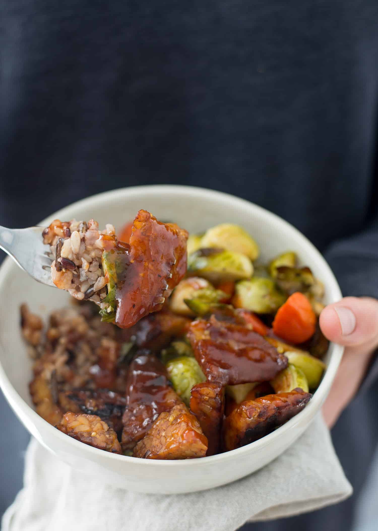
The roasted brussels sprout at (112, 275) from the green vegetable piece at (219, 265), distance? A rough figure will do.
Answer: about 8 cm
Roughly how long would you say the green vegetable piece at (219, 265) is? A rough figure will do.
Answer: about 3 cm
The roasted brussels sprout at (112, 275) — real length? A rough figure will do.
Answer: about 3 cm
